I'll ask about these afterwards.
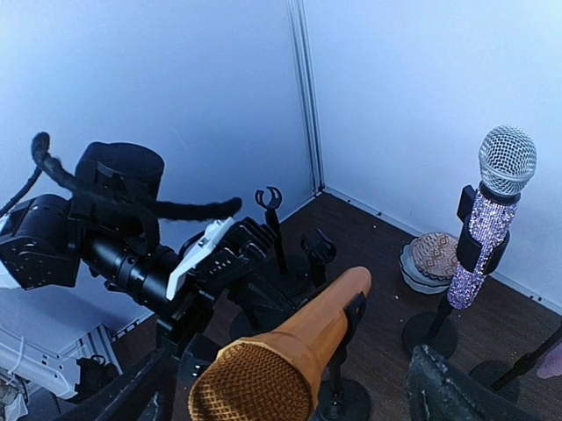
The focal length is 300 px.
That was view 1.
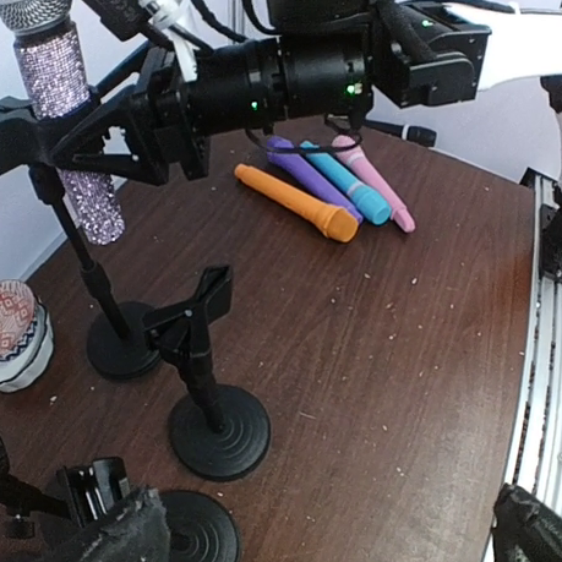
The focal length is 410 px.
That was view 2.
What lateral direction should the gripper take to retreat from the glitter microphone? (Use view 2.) Right
